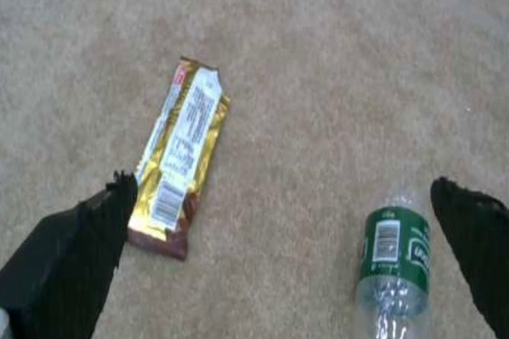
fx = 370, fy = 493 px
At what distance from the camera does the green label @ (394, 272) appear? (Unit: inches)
about 11.7in
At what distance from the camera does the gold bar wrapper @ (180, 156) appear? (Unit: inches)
about 14.3in
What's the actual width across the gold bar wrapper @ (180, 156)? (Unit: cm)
about 6.7cm
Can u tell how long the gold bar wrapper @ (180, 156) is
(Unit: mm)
about 192mm
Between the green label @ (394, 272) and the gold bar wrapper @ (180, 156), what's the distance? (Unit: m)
about 0.213m
